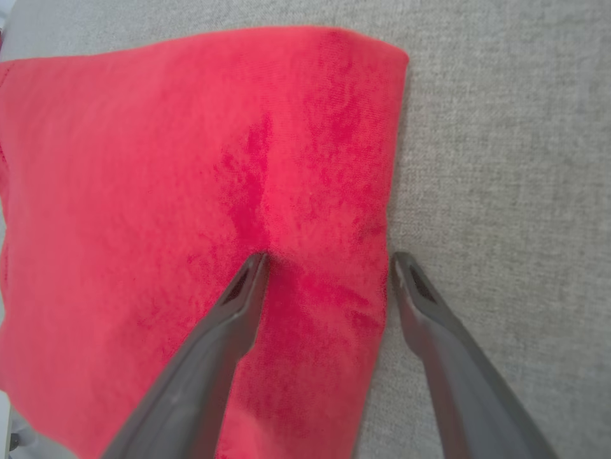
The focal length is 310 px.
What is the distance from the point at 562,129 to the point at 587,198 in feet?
0.06

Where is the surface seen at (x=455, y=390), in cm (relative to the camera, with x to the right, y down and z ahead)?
(3.1, 3.3, 5.9)

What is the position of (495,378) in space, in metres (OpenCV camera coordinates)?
(0.038, 0.030, 0.057)

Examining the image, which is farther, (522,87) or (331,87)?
(331,87)

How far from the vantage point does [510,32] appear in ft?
0.27

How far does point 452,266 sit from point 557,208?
0.03 meters

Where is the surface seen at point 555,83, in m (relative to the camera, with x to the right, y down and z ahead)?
(0.064, -0.038, 0.075)

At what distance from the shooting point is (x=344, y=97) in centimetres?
10.3

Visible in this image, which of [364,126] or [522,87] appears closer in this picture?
[522,87]

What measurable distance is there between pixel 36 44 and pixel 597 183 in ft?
1.42

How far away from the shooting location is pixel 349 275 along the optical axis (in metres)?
0.10

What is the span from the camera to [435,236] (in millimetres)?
87

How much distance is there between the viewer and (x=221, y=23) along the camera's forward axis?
154 mm

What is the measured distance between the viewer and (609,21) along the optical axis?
70 millimetres

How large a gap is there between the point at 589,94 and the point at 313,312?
0.323 ft

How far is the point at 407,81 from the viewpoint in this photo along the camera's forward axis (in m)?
0.10

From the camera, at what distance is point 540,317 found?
0.231 feet

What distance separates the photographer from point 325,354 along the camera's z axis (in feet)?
0.34

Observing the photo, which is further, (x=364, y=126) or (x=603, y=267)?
(x=364, y=126)

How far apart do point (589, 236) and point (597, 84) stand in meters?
0.04

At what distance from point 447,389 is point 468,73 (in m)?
0.09
